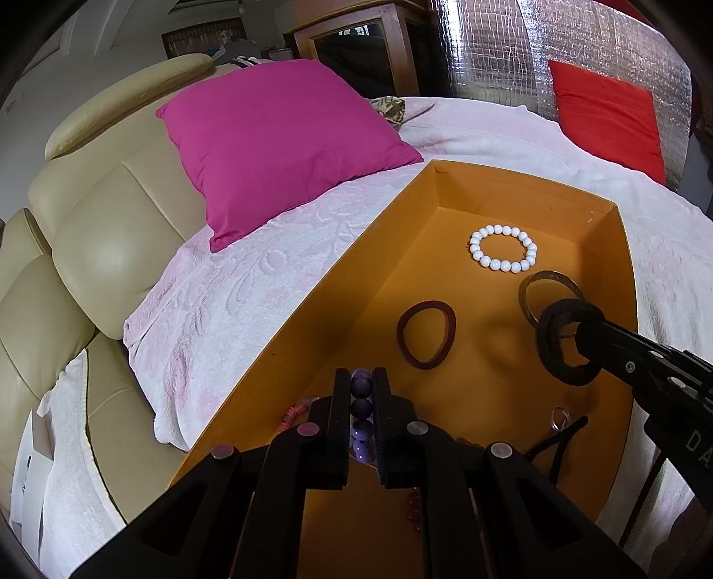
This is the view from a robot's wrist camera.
The distance of the spot at pixel (338, 210) from the orange tray located at (468, 182) is about eighteen centimetres.
The distance of the spot at pixel (401, 464) from the spot at pixel (121, 314) is about fifty centimetres.
The distance of the spot at pixel (426, 233) from the spot at pixel (528, 289) is about twelve centimetres.
The distance of the spot at pixel (383, 447) from the spot at pixel (487, 156) is about fifty-five centimetres.
